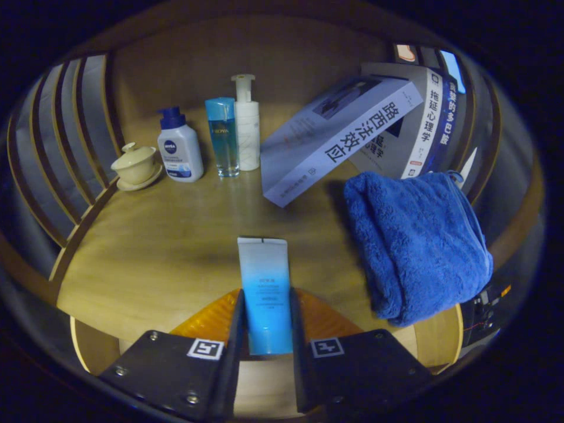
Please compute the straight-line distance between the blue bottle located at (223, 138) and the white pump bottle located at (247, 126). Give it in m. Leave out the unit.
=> 0.042
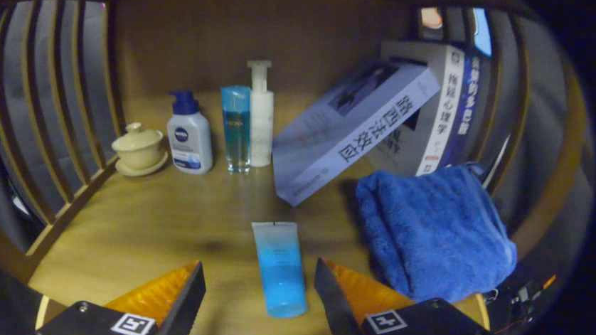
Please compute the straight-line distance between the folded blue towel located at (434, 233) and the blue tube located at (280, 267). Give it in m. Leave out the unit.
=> 0.140
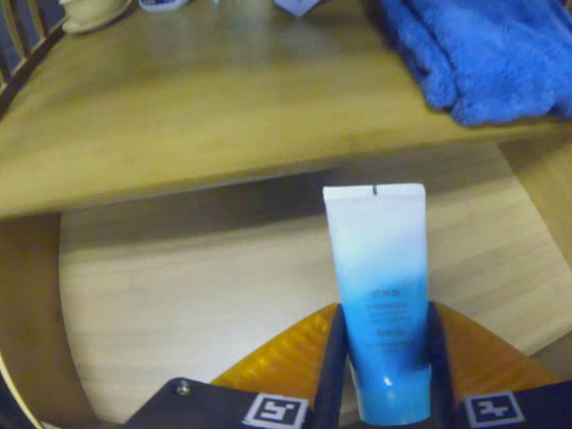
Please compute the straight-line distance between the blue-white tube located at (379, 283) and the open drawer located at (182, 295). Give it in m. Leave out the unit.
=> 0.216
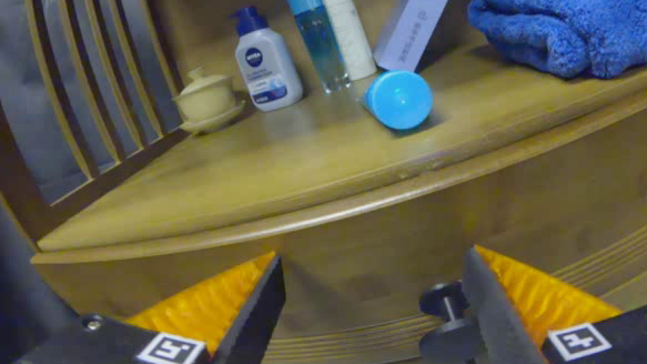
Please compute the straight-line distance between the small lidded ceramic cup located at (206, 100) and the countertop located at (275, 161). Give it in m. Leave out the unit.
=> 0.251
